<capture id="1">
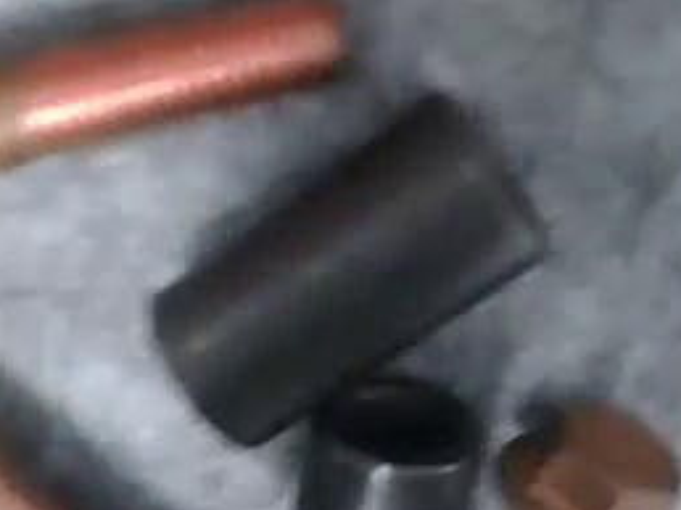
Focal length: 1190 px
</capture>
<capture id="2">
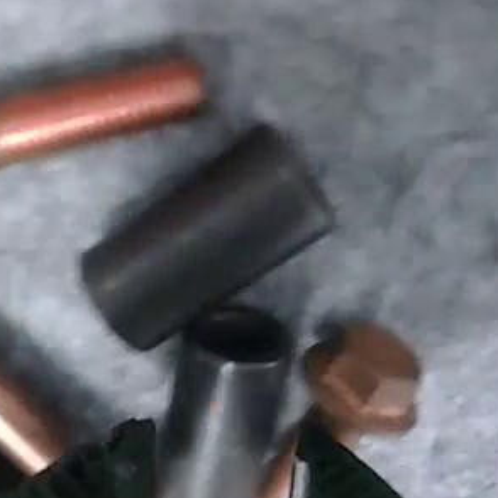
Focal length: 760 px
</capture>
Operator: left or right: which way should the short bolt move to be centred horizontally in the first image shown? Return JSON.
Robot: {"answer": "left"}
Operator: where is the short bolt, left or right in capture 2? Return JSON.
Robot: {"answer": "right"}
